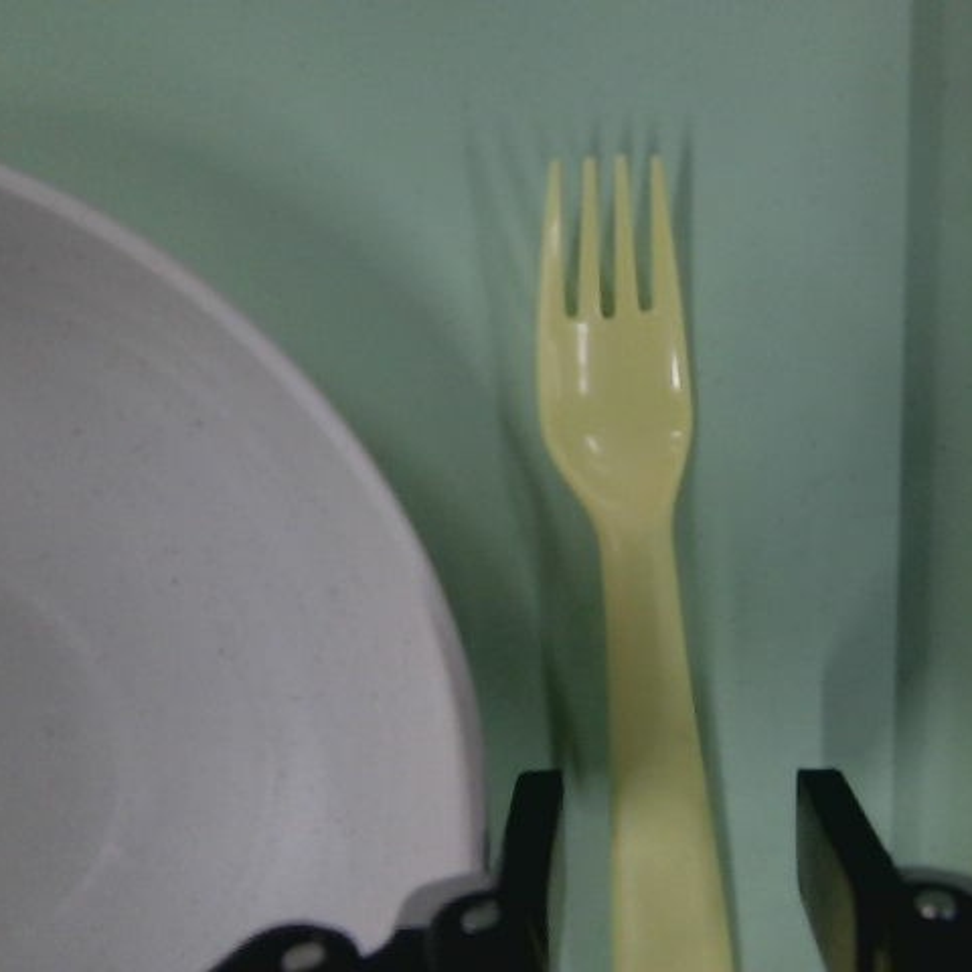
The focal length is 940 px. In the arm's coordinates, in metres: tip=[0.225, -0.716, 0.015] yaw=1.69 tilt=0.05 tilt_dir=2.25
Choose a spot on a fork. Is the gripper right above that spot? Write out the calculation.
Fork: pixel (616, 410)
Going straight down, the gripper lands at: (675, 811)
Offset right in the image ≈ -0.009 m
Offset up in the image ≈ 0.071 m
Image right, in the arm's axes = (cos(yaw), sin(yaw)) = (cos(1.69), sin(1.69)) = (-0.119, 0.993)
Image up, in the arm's axes = (-sin(yaw), cos(yaw)) = (-0.993, -0.119)
Move = offset right × image right + offset up × image up = -0.009 × (-0.119, 0.993) + 0.071 × (-0.993, -0.119) = (-0.069, -0.017) m
New position = tip + move = (0.225, -0.716) + (-0.069, -0.017) = (0.156, -0.733) m
Distance to move = √((-0.069)² + (-0.017)²) = 0.071 m
Lined up (within 0.02 m)? 0.071 ≥ 0.02, so no
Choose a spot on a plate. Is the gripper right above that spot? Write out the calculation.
Plate: pixel (221, 734)
Going straight down, the gripper lands at: (675, 811)
Offset right in the image ≈ -0.079 m
Offset up in the image ≈ 0.016 m
Image right, in the arm's axes = (cos(yaw), sin(yaw)) = (cos(1.69), sin(1.69)) = (-0.119, 0.993)
Image up, in the arm's axes = (-sin(yaw), cos(yaw)) = (-0.993, -0.119)
Move = offset right × image right + offset up × image up = -0.079 × (-0.119, 0.993) + 0.016 × (-0.993, -0.119) = (-0.006, -0.080) m
New position = tip + move = (0.225, -0.716) + (-0.006, -0.080) = (0.219, -0.796) m
Distance to move = √((-0.006)² + (-0.080)²) = 0.080 m
Lined up (within 0.02 m)? 0.080 ≥ 0.02, so no
